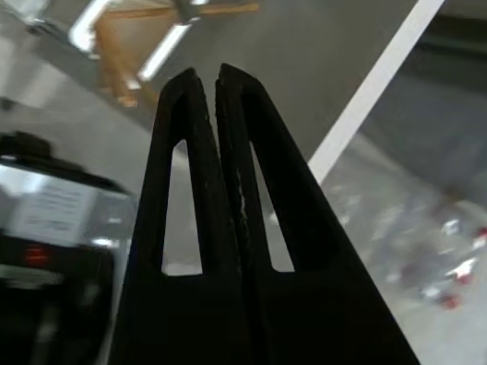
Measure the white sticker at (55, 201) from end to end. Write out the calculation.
Actual size ≈ 9.6 cm
Opposite edges: (42, 241), (63, 179)
Size in pixels = √((63 - 42)² + (241 - 179)²) = 65 px
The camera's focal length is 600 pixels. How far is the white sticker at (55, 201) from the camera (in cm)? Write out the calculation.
Distance = focal length · actual size / size in pixels = 600 · 9.6 / 65 = 88.6 cm
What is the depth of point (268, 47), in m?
0.421
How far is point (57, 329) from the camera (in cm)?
97.8
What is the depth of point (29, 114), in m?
1.072
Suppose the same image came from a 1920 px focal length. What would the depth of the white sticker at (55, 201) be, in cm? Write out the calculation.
Distance = focal length · actual size / size in pixels = 1920 · 9.6 / 65 = 283.6 cm
